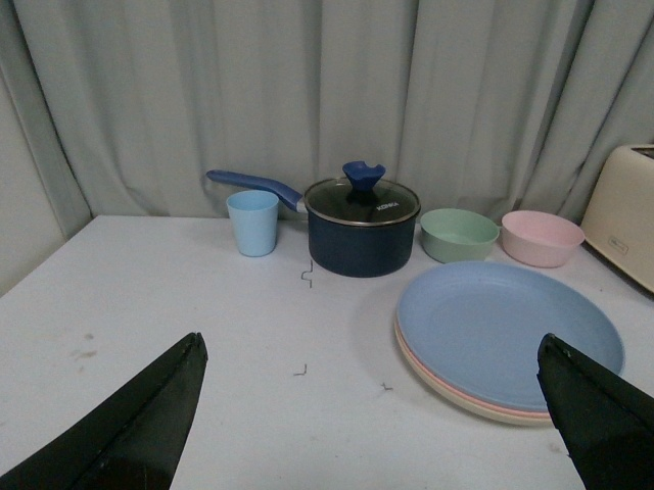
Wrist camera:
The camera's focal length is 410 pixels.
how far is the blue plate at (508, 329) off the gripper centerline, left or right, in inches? right: 8.1 in
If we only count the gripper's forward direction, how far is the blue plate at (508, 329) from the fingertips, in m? 0.289 m
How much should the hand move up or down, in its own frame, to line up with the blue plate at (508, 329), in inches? down: 9.8 in
